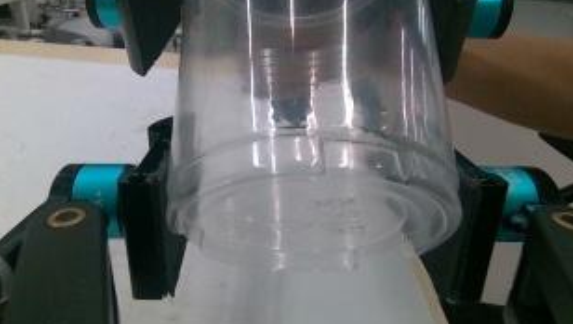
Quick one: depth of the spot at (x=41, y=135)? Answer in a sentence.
The camera sees the spot at (x=41, y=135) at a depth of 348 mm.

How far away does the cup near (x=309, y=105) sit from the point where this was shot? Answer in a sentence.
The cup near (x=309, y=105) is at a depth of 77 mm.

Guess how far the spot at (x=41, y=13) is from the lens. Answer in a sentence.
From the viewpoint of this photo, the spot at (x=41, y=13) is 2471 mm away.

